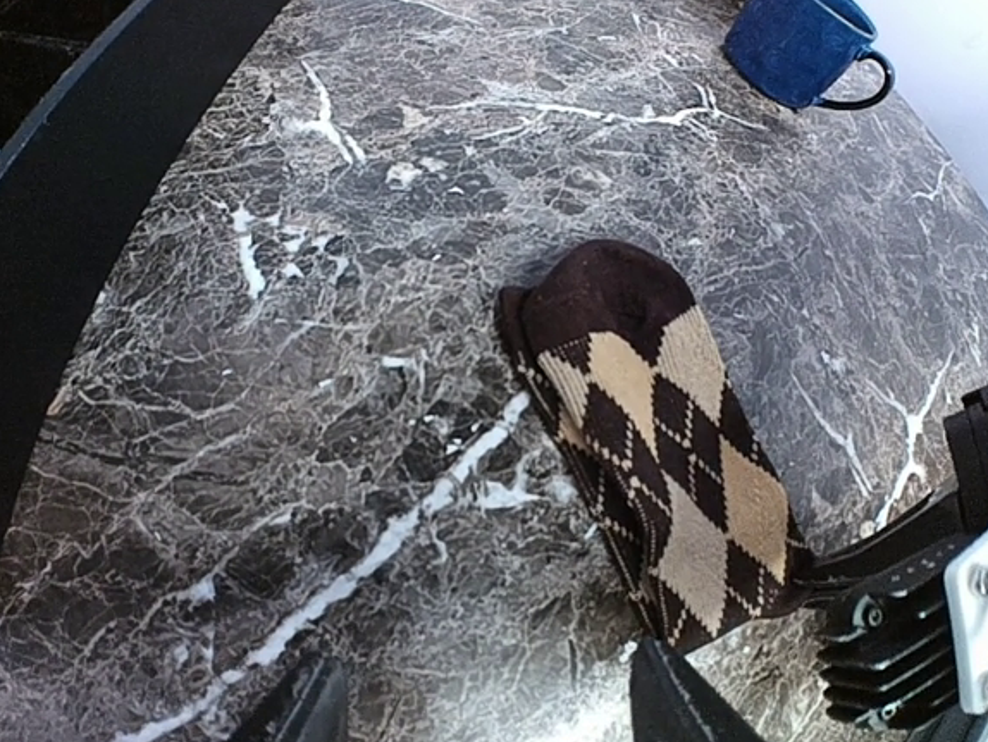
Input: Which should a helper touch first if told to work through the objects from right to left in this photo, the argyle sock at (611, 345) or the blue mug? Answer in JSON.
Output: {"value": "the blue mug"}
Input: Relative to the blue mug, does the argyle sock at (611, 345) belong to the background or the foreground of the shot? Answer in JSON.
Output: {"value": "the foreground"}
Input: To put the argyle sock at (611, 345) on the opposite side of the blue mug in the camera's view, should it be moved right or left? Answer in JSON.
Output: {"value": "right"}
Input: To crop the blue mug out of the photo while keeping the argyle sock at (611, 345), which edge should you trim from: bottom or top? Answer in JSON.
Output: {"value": "top"}
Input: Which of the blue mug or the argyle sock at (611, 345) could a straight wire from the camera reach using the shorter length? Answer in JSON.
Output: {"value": "the argyle sock"}
